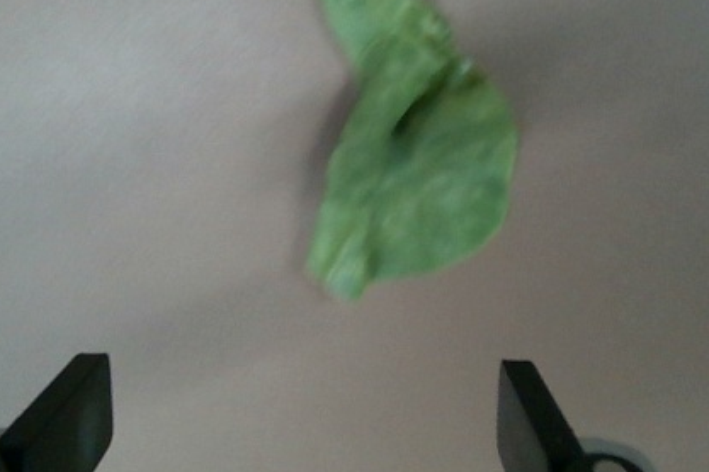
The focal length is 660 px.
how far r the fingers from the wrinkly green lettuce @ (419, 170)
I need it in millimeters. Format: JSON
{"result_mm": 117}
